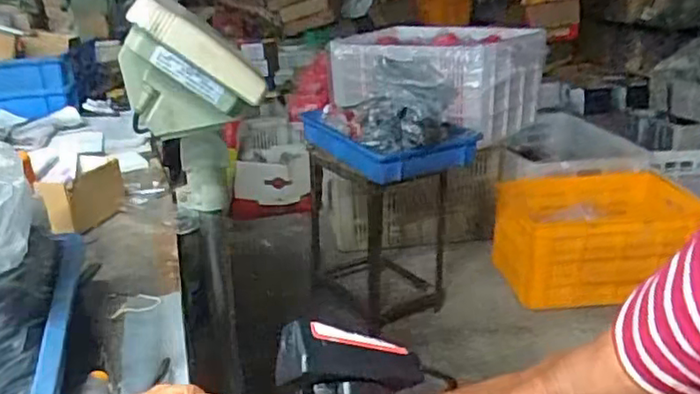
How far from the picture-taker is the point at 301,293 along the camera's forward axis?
189.3cm

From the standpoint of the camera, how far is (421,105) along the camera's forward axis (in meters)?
1.429

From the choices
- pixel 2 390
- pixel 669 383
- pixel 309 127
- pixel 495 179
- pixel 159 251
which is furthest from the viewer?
pixel 495 179

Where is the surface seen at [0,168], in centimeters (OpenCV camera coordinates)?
(-24.8, -2.0, 43.1)

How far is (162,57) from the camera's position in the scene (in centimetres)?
62.7

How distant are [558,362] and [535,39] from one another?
171.0 cm

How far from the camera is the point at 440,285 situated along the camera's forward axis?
74.57 inches

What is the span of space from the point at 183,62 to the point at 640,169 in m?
1.867

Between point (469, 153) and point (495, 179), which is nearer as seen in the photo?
point (469, 153)

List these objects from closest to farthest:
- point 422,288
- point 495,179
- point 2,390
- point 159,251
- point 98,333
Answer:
point 2,390, point 98,333, point 159,251, point 422,288, point 495,179

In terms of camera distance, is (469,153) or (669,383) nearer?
(669,383)

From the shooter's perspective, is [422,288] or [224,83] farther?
[422,288]

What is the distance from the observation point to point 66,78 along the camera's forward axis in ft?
4.521

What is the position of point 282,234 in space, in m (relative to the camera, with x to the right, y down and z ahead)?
(-0.250, 0.140, 2.298)

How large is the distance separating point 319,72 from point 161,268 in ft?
6.467

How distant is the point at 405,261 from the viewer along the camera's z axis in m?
2.190

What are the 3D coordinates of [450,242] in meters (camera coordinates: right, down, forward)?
(0.339, 0.160, 2.199)

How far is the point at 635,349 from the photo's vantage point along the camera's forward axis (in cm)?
31.7

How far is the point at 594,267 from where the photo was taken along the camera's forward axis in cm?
177.5

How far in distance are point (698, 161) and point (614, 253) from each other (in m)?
0.647

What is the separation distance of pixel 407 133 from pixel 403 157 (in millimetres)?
54

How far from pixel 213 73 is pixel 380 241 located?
5.132 ft

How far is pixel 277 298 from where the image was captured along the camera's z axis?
6.010 feet
